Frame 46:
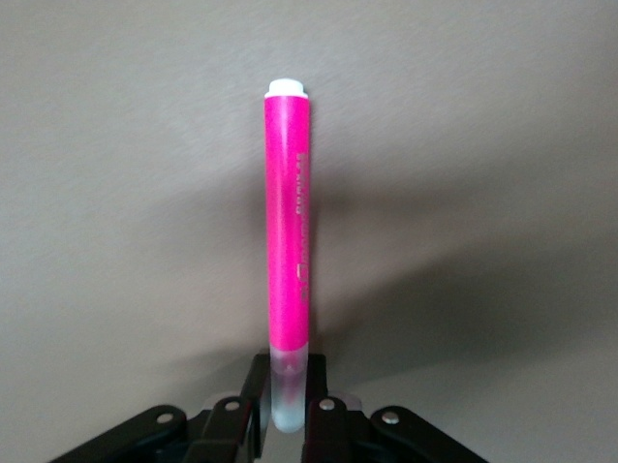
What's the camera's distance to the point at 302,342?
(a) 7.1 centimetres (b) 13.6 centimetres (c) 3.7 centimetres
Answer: (b)
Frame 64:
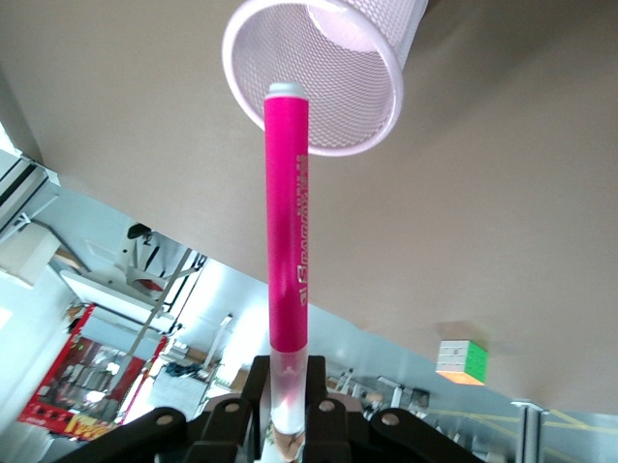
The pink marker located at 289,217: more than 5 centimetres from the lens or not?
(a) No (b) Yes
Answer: (b)
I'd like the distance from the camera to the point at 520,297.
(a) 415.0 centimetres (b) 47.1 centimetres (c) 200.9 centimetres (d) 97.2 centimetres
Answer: (b)
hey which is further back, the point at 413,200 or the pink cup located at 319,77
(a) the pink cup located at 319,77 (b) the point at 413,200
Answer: (b)
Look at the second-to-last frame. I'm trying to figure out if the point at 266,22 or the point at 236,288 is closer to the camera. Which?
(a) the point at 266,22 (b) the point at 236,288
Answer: (a)
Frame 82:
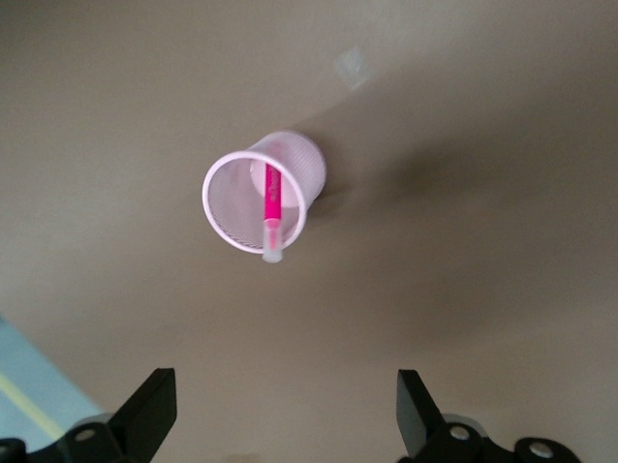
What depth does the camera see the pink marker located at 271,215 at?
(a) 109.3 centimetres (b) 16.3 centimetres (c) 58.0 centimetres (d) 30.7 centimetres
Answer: (d)
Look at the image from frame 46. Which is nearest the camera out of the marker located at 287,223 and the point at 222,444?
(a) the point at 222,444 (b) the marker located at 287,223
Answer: (a)
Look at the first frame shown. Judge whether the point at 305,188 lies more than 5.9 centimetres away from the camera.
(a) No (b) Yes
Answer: (b)
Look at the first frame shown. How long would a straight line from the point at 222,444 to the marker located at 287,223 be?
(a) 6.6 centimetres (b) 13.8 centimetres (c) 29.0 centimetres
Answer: (a)
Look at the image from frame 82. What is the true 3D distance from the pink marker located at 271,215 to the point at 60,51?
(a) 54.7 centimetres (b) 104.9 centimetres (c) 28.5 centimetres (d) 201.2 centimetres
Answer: (c)
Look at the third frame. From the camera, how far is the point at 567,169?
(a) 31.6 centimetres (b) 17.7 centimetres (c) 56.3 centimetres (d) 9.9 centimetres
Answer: (a)
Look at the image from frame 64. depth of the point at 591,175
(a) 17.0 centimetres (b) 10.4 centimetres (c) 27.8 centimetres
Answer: (c)
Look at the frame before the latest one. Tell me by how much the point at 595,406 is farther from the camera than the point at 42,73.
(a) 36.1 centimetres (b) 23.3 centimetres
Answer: (a)
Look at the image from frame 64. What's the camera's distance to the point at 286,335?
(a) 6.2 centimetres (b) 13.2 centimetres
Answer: (b)
